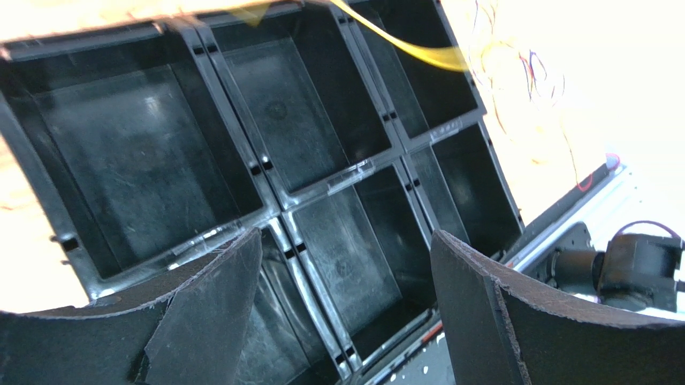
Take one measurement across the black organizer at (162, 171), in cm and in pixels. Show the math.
Real span: about 36.9 cm
Edge pixels: (55, 232), (499, 168)
Span in the image = sqrt((499 - 55)^2 + (232 - 168)^2) = 449 px
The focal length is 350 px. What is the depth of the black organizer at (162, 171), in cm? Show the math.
Depth = focal length * real span / span in the image = 350 * 36.9 / 449 = 28.8 cm
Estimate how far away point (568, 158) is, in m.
0.566
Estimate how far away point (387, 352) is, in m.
0.318
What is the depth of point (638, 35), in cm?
56.2
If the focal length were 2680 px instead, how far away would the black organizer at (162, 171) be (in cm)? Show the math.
Depth = focal length * real span / span in the image = 2680 * 36.9 / 449 = 220.2 cm
